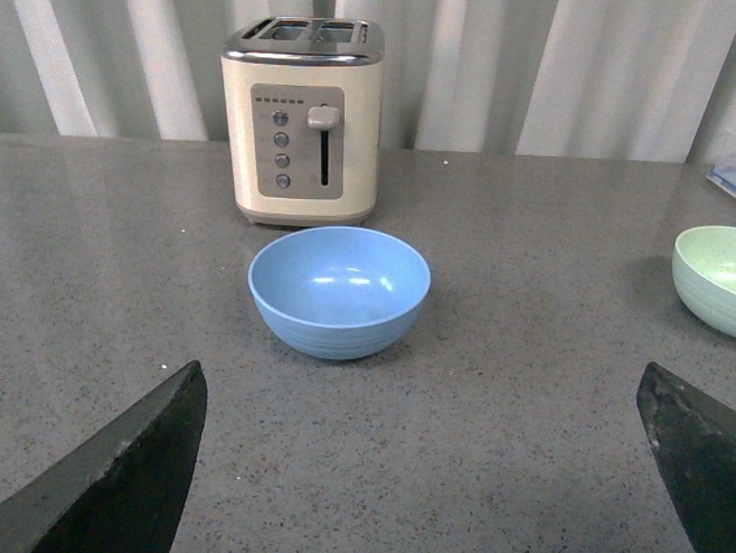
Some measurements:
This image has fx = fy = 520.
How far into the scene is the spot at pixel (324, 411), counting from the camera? roughly 34.2 centimetres
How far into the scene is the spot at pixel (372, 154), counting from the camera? roughly 51.3 centimetres
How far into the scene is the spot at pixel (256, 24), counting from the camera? roughly 57.8 centimetres
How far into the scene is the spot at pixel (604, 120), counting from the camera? roughly 76.1 centimetres
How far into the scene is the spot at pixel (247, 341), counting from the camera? roughly 40.2 centimetres
